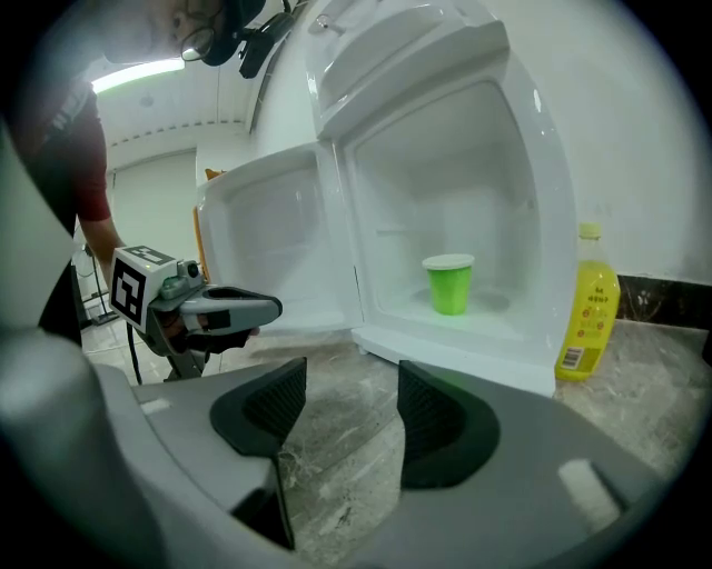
* **the surface at (x=455, y=392) camera range (millimeters):** 49
* **the surface at (x=358, y=158) camera depth (millimeters):** 252
* **the surface at (x=389, y=206) distance from viewpoint (millimeters):** 305
* **the surface at (x=502, y=292) z-depth (millimeters):** 245
* **farther of the surface at (x=460, y=227) and the surface at (x=435, y=305):** surface at (x=460, y=227)
* **the surface at (x=358, y=158) / the surface at (x=460, y=227) distance (millimeters):** 229
* **camera range to the surface at (x=338, y=276) (millimeters):** 292
